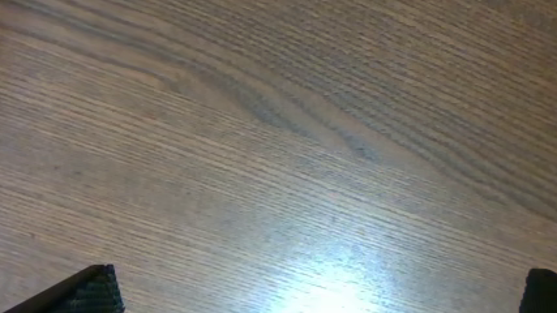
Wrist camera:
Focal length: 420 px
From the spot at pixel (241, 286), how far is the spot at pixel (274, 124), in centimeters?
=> 8.9 centimeters.
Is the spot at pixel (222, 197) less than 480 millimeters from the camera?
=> Yes.
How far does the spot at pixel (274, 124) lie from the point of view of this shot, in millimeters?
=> 199 millimeters.
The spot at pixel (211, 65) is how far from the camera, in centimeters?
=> 19.1 centimeters.
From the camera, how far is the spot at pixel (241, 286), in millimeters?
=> 227 millimeters.
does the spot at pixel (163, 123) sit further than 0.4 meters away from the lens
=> No.
